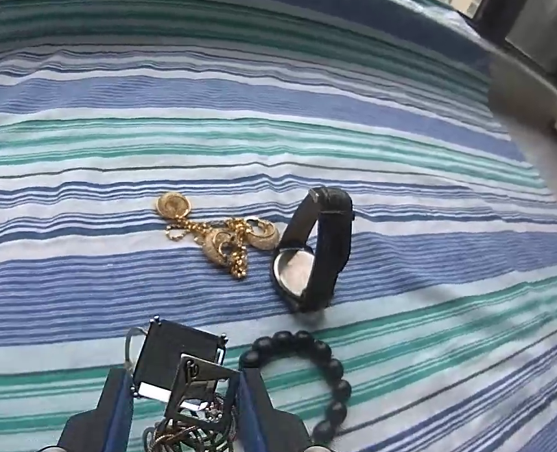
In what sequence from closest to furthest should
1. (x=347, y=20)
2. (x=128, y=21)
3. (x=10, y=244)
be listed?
(x=10, y=244) < (x=128, y=21) < (x=347, y=20)

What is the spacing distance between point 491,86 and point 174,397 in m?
0.854

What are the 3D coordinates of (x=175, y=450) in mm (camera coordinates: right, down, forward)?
(-28, 67, 103)

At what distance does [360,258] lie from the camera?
292 millimetres

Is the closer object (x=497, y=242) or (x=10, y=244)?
(x=10, y=244)

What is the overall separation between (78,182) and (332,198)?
0.163 m

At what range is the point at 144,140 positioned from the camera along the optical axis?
29.1 centimetres

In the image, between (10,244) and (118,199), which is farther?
(118,199)

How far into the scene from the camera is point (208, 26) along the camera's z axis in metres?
0.434

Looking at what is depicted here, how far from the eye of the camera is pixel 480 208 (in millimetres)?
426

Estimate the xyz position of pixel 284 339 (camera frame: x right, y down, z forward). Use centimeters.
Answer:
(0.5, 6.3, 21.8)

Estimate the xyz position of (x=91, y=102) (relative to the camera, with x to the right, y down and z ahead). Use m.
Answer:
(-0.151, -0.109, 0.301)

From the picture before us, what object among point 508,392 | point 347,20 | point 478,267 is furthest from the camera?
point 347,20

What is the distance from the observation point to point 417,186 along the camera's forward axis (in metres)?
0.393

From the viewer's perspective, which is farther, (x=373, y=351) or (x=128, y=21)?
(x=128, y=21)

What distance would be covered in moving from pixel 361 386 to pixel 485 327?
0.504 feet

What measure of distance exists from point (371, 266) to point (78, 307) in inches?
8.01

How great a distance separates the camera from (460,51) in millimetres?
634

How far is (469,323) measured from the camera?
0.299 meters

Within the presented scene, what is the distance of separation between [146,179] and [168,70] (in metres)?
0.165

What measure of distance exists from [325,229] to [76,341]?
143 millimetres

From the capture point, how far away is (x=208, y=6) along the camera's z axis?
1.373 feet

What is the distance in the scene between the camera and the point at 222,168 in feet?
0.985
